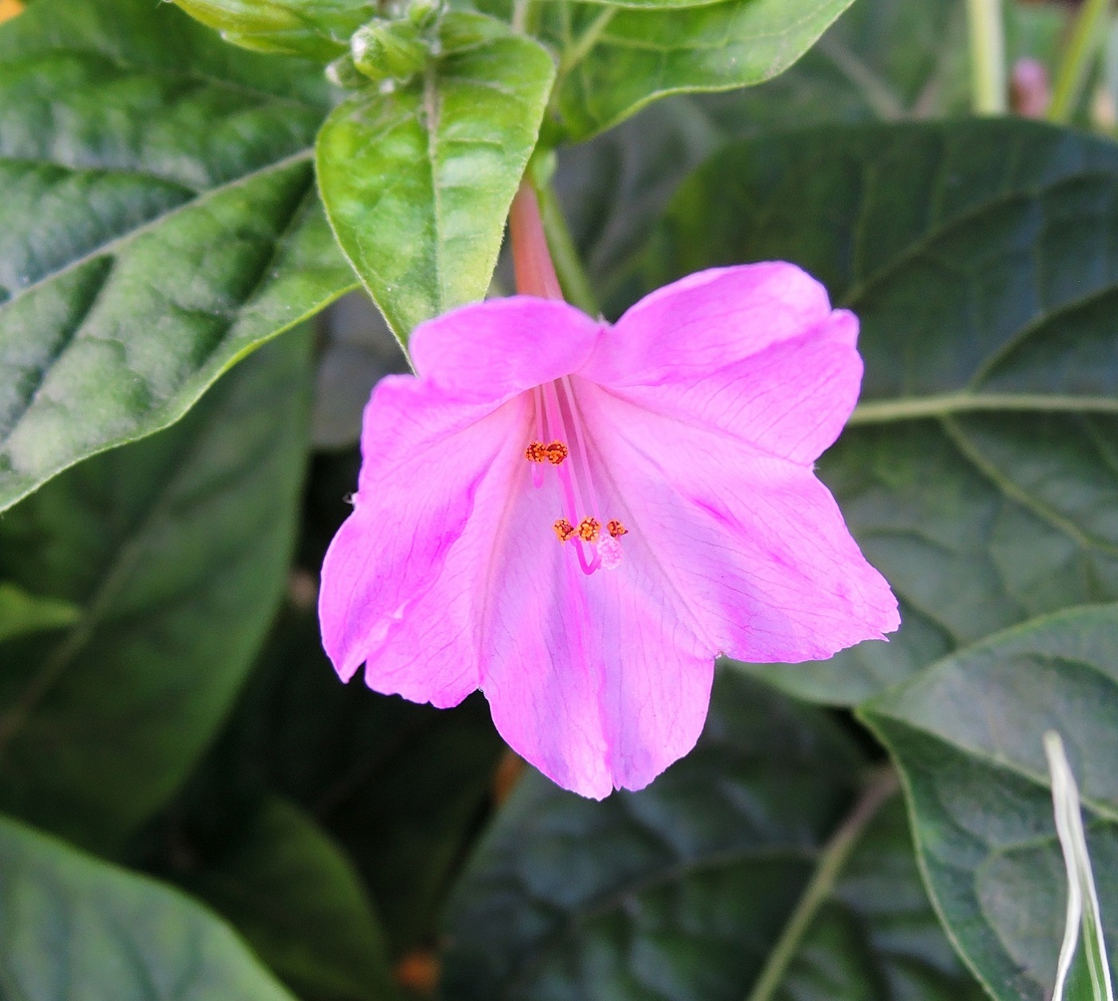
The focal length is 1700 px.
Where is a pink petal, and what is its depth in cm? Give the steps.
Pixel: (587, 660)
Endpoints: (518, 490), (649, 781)
Span in the image = sqrt((649 - 518)**2 + (781 - 490)**2) = 319 px
True span ~ 1.6 cm
Distance from the camera = focal length * true span / span in the image = 1700 * 1.6 / 319 = 8.5 cm
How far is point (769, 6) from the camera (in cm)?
8.2
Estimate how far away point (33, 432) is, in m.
0.079
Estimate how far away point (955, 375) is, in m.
0.107
